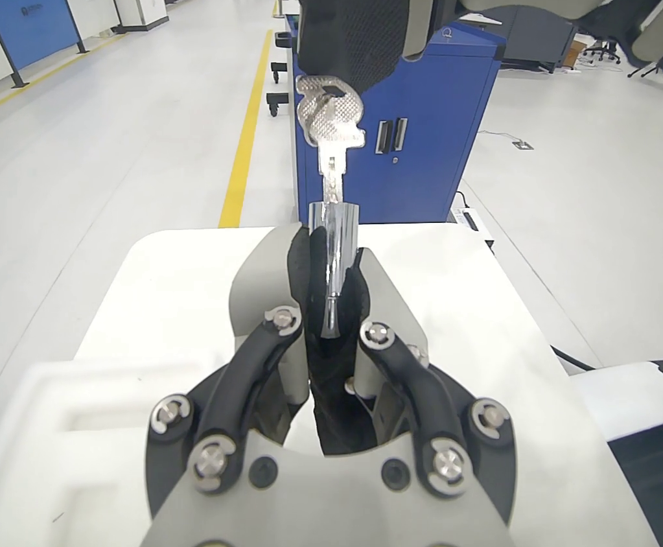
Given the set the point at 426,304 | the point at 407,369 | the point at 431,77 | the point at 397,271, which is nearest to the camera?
the point at 407,369

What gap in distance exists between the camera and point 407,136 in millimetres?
998

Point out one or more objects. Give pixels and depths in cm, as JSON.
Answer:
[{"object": "chrome cylinder", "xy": [333, 269], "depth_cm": 11.8}, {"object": "silver key", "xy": [331, 122], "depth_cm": 12.4}, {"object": "blue cabinet", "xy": [446, 122], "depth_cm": 98.1}]

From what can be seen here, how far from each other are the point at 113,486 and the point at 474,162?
230.7 cm

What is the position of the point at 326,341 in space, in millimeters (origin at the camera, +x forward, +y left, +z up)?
(117, 2, -25)

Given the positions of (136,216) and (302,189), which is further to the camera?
(136,216)

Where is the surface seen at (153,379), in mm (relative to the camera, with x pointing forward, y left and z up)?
(321, 184, -110)

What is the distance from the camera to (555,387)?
36.4 cm

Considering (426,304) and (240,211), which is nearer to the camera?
(426,304)

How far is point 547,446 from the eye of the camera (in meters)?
0.320

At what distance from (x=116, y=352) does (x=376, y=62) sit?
0.425 metres

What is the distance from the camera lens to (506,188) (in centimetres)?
182.4

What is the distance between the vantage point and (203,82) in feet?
9.167

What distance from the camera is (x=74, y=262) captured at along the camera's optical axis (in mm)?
1284

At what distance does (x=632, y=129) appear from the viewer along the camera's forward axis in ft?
8.326

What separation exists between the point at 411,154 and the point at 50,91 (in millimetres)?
3649

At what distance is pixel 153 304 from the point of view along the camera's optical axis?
428 mm

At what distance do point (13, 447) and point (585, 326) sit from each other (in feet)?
5.187
